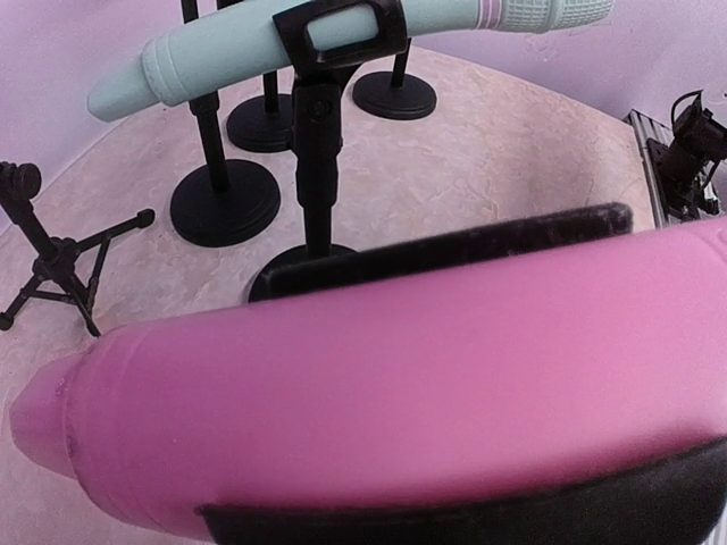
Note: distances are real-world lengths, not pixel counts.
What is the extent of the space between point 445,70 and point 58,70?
565 mm

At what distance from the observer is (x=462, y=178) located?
423 millimetres

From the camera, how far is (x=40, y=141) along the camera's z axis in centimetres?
35.7

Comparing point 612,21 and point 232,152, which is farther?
point 612,21

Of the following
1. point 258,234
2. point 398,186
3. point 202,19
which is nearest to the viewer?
point 202,19

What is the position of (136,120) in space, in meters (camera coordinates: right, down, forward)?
(-0.308, -0.206, 0.457)

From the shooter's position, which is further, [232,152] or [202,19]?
[232,152]

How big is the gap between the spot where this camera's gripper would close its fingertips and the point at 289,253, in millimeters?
246

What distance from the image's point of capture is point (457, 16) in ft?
0.42

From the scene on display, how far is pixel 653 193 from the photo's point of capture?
46.0 centimetres

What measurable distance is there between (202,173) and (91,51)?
255 millimetres

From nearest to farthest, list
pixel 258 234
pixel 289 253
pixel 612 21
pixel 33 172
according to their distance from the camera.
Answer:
pixel 33 172 → pixel 289 253 → pixel 258 234 → pixel 612 21

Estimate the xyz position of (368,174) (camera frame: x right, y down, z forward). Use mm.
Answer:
(4, -104, 412)

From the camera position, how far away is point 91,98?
0.13 metres

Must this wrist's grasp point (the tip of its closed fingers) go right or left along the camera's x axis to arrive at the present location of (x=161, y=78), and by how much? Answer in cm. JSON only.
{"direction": "left", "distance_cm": 7.8}

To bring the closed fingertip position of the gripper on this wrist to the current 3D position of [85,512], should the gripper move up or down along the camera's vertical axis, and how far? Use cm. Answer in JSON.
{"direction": "down", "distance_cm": 11.7}

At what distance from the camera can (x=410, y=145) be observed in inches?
17.73

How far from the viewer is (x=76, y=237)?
0.34 meters

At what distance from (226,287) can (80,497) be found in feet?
0.68

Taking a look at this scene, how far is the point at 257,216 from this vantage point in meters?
0.35

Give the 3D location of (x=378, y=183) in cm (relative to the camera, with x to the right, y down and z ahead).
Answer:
(1.5, -9.2, 40.6)

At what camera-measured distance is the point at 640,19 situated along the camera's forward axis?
48.2cm

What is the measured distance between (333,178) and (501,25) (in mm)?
111

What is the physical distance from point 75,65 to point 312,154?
0.42 m

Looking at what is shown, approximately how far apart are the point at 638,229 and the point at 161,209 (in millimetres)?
537

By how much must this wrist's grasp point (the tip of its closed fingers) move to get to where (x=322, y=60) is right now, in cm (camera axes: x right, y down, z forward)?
(-1.7, -13.0, 4.1)

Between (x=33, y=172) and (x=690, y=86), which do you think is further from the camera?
(x=690, y=86)
